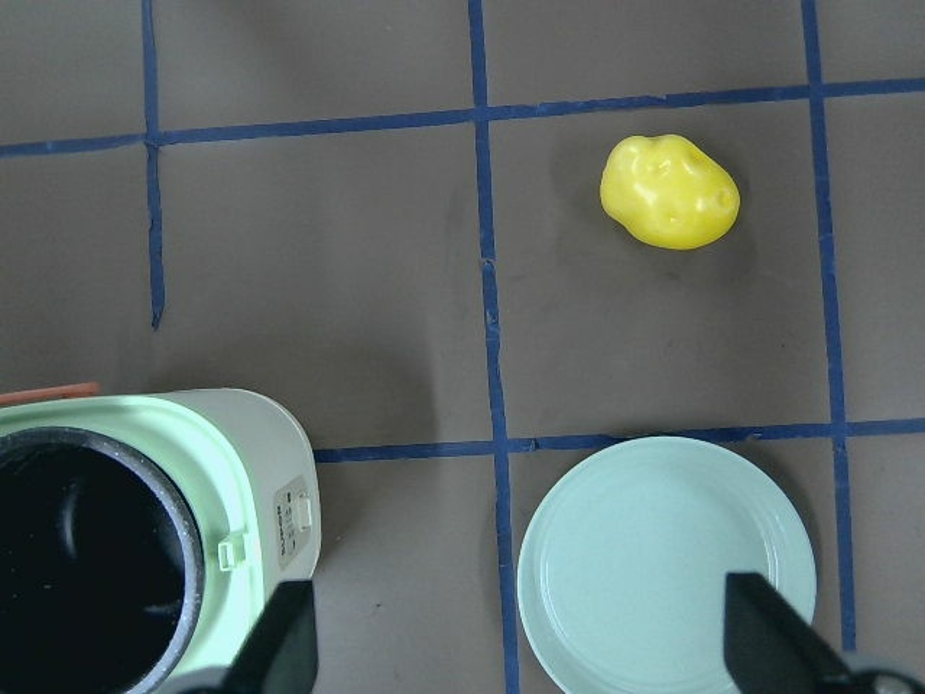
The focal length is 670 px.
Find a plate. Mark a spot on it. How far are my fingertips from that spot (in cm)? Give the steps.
Where the fingertips would meet: at (516, 593), depth ≈ 16.0 cm
Plate: at (664, 564), depth ≈ 46.7 cm
Ahead = object depth - fingertip depth = 46.7 - 16.0 = 30.7 cm
Right of the fingertips ≈ 12.4 cm
Down from the fingertips ≈ 9.5 cm
Distance = sqrt(ahead^2 + right^2 + down^2) = sqrt(30.7^2 + 12.4^2 + 9.5^2) = 34.4 cm
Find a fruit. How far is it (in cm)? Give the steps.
Pixel: (669, 193)
Opposite edges: (612, 148), (722, 238)
Span in pixels = sqrt((722 - 612)^2 + (238 - 148)^2) = 142 px
Real span ≈ 9.4 cm
Depth = focal length * real span / span in pixels = 670 * 9.4 / 142 = 44.4 cm
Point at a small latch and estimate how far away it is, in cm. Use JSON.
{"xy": [227, 551], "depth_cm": 30.8}
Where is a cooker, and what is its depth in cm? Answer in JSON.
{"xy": [255, 450], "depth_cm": 35.4}
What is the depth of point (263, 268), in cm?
48.7
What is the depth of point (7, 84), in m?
0.496
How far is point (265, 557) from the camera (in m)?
0.331
